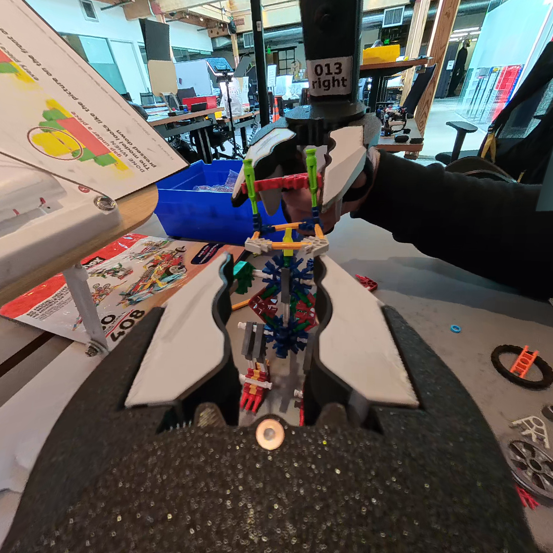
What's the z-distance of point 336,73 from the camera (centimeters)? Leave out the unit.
21.5
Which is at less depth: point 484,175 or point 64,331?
point 64,331
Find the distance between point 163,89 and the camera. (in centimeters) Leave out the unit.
214.4
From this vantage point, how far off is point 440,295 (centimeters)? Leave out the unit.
32.1
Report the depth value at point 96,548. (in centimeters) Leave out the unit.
3.7
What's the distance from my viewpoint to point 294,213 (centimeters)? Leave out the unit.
25.8
